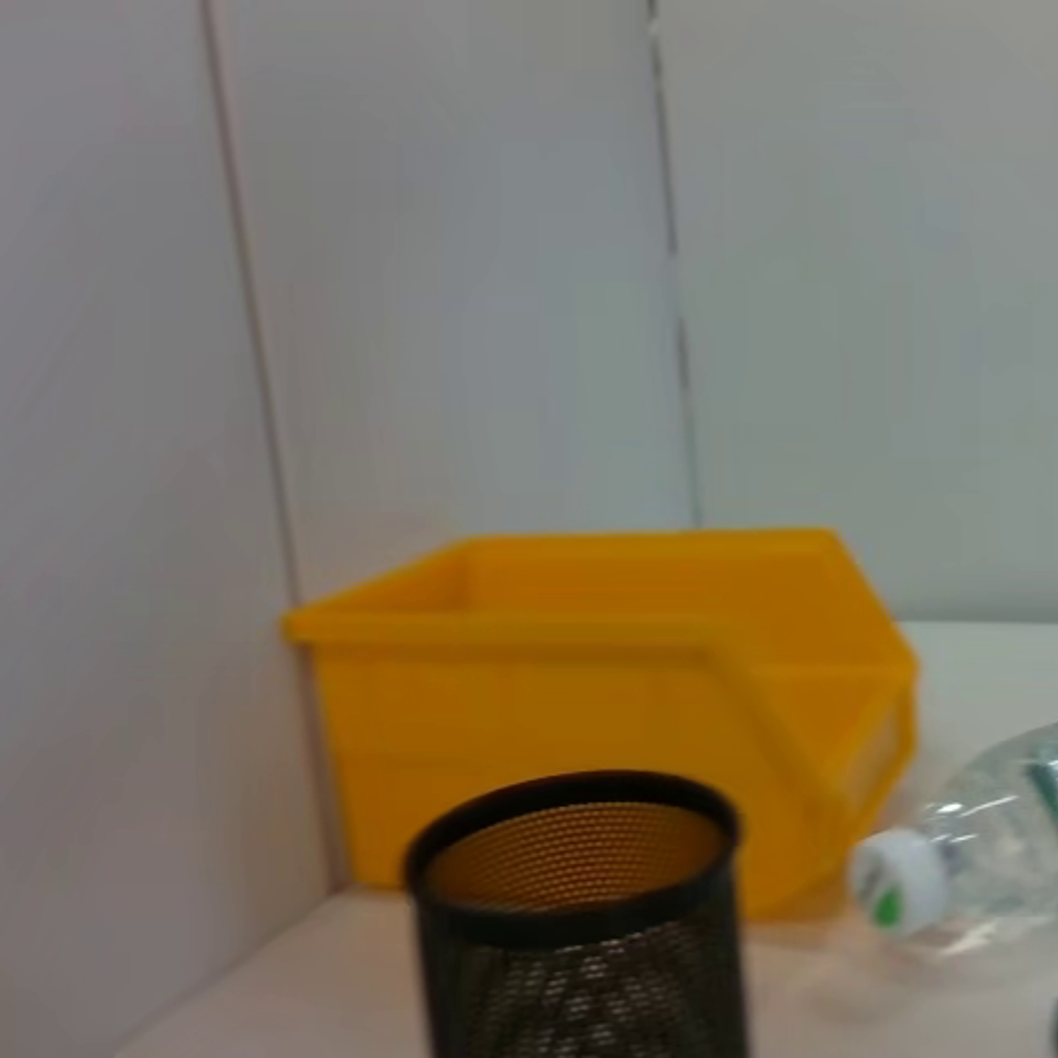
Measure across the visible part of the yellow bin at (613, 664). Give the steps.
Real span ~ 24.2 cm
Edge pixels: (320, 725), (915, 725)
Span in the image = 915 - 320 = 595 px
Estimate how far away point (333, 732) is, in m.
0.539
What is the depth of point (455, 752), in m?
0.515
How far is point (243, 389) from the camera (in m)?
0.509
